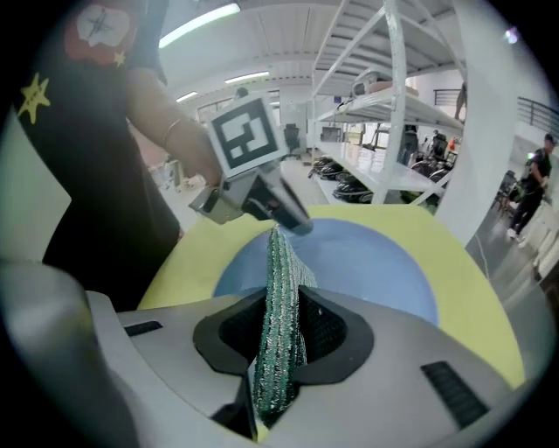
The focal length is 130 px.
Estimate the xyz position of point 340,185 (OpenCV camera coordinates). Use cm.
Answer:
(58.0, -40.7, 131.6)

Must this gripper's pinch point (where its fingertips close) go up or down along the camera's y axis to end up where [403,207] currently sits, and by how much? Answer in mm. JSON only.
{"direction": "up", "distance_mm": 95}

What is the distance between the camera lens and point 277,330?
0.214ft

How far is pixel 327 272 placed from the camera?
17.4 cm

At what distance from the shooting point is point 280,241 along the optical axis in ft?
0.39

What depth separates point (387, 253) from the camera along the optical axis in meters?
0.16

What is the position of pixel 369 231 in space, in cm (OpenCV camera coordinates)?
(13.2, 1.3, 18.7)

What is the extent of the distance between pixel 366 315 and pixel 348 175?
1.73 metres

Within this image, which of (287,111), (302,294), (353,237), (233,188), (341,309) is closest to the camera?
(341,309)

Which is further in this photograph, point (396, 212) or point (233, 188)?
point (396, 212)

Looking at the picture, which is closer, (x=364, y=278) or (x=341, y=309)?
(x=341, y=309)

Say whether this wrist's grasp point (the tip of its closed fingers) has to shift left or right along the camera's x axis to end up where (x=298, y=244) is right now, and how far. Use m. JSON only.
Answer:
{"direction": "right", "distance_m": 0.028}

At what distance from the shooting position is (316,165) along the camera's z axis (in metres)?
2.01

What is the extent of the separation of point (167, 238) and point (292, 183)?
2295 millimetres

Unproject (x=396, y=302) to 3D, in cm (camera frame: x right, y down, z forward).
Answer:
(14.0, 10.0, 12.3)

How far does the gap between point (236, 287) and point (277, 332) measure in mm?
114

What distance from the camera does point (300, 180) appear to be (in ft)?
7.86

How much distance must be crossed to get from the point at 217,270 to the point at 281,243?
13.6cm

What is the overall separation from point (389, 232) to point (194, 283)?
359mm

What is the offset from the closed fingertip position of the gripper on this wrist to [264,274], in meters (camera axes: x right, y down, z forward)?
(-0.023, 0.020, 0.073)

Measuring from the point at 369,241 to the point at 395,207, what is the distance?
200 mm

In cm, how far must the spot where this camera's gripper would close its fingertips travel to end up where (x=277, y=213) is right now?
8.8

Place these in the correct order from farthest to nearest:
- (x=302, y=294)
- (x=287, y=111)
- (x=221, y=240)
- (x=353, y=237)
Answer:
1. (x=287, y=111)
2. (x=221, y=240)
3. (x=353, y=237)
4. (x=302, y=294)

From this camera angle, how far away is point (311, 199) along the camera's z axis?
183.5 cm

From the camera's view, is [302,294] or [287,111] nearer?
[302,294]

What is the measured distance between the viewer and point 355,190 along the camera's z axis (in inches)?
47.33

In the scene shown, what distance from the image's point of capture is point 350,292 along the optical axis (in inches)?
5.81
